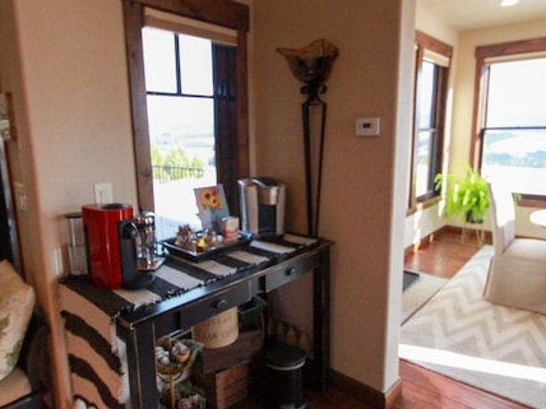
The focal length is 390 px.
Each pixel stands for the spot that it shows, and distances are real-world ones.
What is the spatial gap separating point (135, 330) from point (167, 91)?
1250 millimetres

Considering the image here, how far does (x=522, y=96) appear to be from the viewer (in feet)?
15.8

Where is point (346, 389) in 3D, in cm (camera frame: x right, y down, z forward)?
(41, 104, 217)

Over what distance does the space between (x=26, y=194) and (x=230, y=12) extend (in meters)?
1.40

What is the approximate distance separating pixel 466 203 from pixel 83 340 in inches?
182

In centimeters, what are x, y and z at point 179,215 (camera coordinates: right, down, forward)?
(-52, 7, 217)

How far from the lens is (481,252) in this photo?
4.62 meters

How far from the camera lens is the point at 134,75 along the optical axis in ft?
5.88

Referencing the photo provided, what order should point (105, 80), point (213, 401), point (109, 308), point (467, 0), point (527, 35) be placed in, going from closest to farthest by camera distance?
point (109, 308)
point (105, 80)
point (213, 401)
point (467, 0)
point (527, 35)

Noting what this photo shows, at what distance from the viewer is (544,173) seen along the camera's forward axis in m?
4.80

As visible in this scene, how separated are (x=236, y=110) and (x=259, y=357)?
1417 millimetres

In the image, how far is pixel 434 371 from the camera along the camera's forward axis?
240 centimetres

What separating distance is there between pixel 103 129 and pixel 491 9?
4279mm

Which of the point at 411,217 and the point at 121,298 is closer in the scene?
the point at 121,298

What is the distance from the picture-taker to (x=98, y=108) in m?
1.69

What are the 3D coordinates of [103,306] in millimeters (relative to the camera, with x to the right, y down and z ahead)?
(-596, 360, 1363)

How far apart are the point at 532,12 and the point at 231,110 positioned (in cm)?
395

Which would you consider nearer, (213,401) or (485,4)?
(213,401)

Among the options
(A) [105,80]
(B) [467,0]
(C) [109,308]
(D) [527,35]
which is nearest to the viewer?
(C) [109,308]

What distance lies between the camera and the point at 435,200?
5.09 metres

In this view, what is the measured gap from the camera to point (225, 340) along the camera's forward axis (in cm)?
196

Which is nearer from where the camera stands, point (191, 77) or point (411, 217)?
point (191, 77)

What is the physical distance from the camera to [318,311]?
2117mm
